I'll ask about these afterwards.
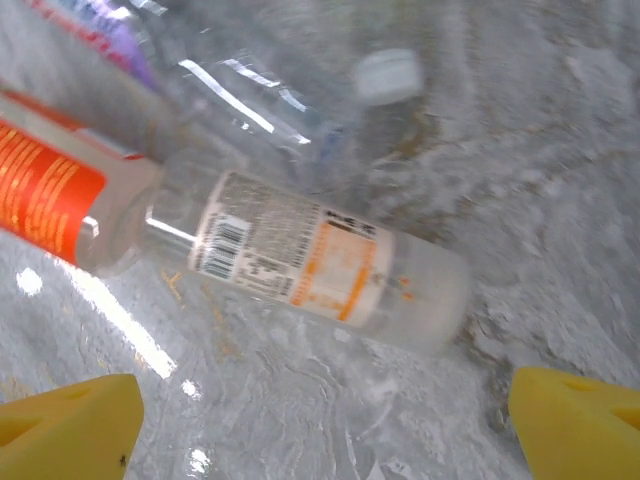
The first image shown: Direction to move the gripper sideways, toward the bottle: left.
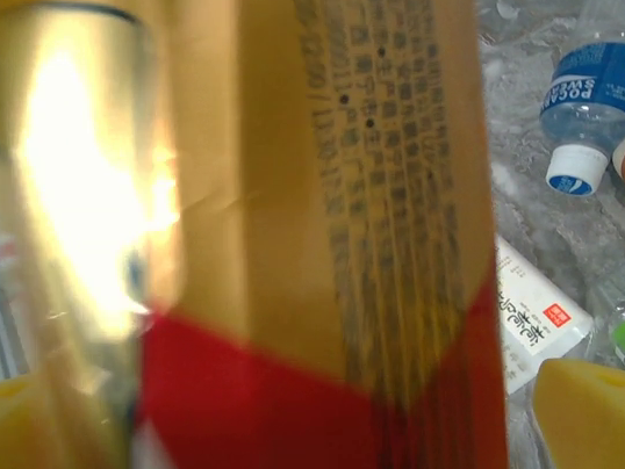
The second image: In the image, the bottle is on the right.
